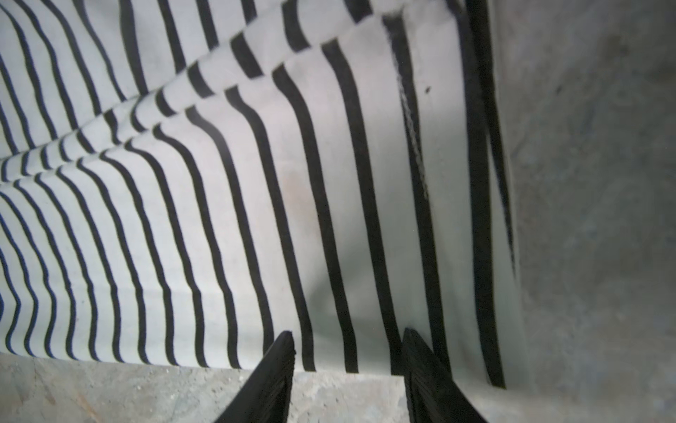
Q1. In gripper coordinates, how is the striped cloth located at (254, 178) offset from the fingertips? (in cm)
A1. left 4 cm; up 5 cm; forward 3 cm

